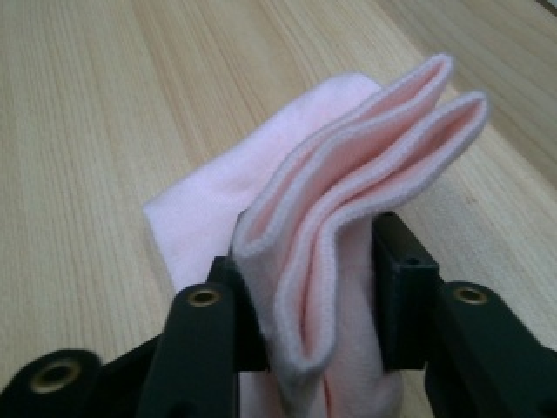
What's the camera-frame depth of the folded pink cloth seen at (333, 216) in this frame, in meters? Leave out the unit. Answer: 0.078
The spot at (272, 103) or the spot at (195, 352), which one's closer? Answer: spot at (195, 352)
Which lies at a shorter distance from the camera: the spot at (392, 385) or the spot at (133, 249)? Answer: spot at (392, 385)
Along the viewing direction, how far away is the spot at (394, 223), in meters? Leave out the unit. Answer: 0.083
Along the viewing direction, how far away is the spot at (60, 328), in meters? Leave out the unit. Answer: 0.117
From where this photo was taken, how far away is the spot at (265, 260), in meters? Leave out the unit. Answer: 0.073
